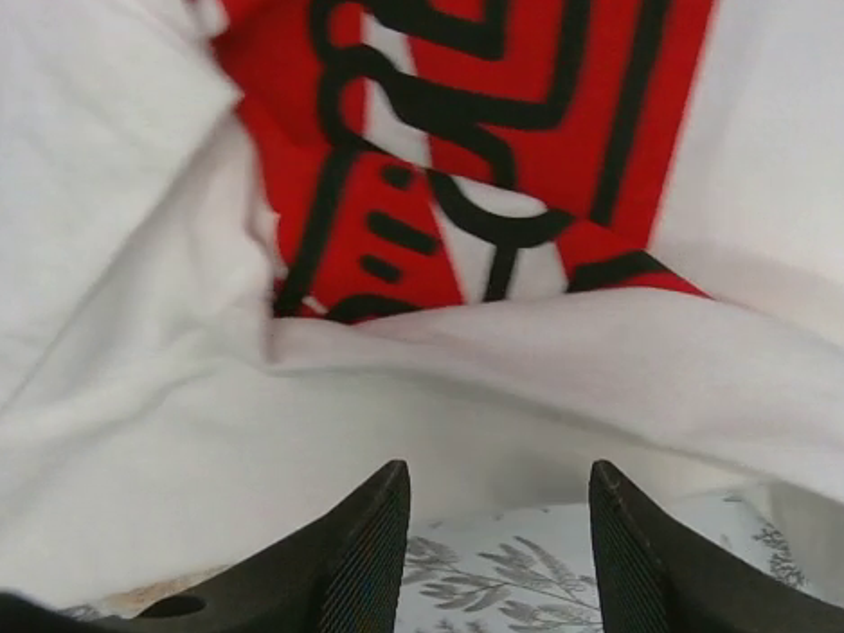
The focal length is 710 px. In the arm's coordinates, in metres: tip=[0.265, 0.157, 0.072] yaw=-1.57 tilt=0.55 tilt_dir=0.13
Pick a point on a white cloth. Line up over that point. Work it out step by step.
White cloth: at (134, 432)
Going straight down, the gripper lands at: (513, 405)
Error right in the picture ~ -0.122 m
Error up in the picture ~ -0.019 m
Picture right, in the arm's axes = (cos(yaw), sin(yaw)) = (cos(-1.57), sin(-1.57)) = (0.001, -1.000)
Picture up, in the arm's axes = (-sin(yaw), cos(yaw)) = (1.000, 0.001)
Move = error right * picture right + error up * picture up = -0.122 * (0.001, -1.000) + (-0.019) * (1.000, 0.001) = (-0.019, 0.122) m
Target = tip + move = (0.265, 0.157) + (-0.019, 0.122) = (0.246, 0.279) m
Length of the move = sqrt((-0.019)**2 + 0.122**2) = 0.123 m
Lined up already (within 0.02 m)? 0.123 >= 0.02, so no
